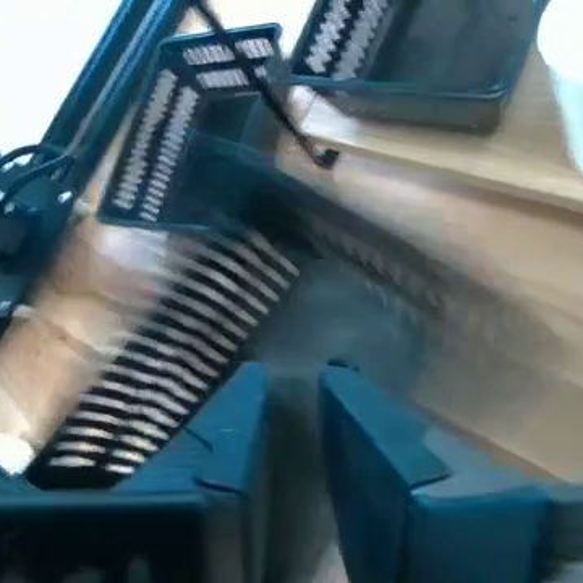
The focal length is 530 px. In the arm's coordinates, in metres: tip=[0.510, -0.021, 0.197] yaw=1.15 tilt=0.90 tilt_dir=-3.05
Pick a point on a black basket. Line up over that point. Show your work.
Black basket: at (408, 62)
Spot straight below the gripper: (475, 457)
Error right in the image ~ 0.002 m
Error up in the image ~ 0.242 m
Image right, in the arm's axes = (cos(yaw), sin(yaw)) = (cos(1.15), sin(1.15)) = (0.408, 0.913)
Image up, in the arm's axes = (-sin(yaw), cos(yaw)) = (-0.913, 0.408)
Move = error right * image right + error up * image up = 0.002 * (0.408, 0.913) + 0.242 * (-0.913, 0.408) = (-0.220, 0.101) m
Target = tip + move = (0.510, -0.021) + (-0.220, 0.101) = (0.290, 0.080) m
Distance to move = sqrt((-0.220)**2 + 0.101**2) = 0.242 m
Lined up before moving (within 0.02 m)? 0.242 >= 0.02, so no
